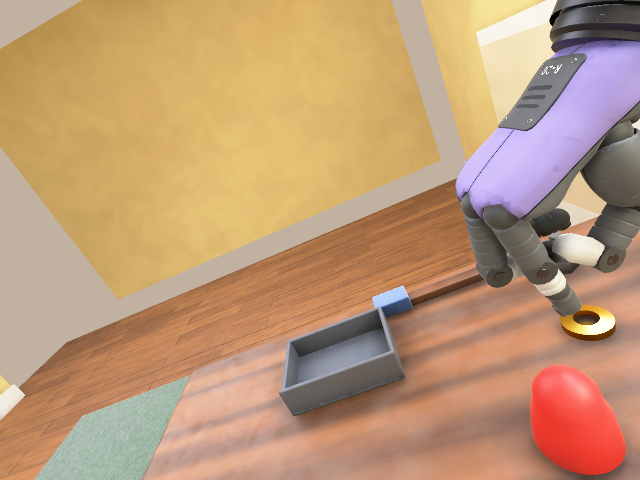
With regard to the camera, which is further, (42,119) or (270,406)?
(42,119)

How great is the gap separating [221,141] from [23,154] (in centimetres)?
231.4

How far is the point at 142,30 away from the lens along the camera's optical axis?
3.528m

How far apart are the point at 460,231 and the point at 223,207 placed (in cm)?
287.0

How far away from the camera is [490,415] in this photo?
1.009ft

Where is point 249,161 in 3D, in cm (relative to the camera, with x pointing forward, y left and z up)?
(402.4, 82.9, 92.3)

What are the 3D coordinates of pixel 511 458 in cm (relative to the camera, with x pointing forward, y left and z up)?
(27.1, -15.2, -17.3)

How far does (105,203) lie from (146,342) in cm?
212.2

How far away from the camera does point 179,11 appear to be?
136.61 inches

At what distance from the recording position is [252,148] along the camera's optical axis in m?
3.970

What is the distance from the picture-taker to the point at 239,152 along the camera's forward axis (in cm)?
398.5

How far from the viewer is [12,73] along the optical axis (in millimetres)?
3665

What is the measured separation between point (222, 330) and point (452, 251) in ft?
5.709

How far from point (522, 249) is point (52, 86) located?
4.933 metres

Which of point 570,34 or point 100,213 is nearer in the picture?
point 570,34

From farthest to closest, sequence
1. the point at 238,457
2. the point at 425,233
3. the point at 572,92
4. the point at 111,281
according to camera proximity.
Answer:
the point at 111,281 → the point at 425,233 → the point at 238,457 → the point at 572,92

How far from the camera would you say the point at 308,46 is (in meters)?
3.593

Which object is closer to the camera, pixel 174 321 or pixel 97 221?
pixel 174 321

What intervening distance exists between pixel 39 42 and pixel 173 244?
249.7 cm

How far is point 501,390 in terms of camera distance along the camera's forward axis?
0.324m

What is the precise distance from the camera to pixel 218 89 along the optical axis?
12.263 ft

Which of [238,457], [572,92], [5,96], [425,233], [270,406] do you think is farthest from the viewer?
[5,96]

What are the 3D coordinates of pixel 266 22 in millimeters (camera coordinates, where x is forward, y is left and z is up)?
(3511, 549, 2230)
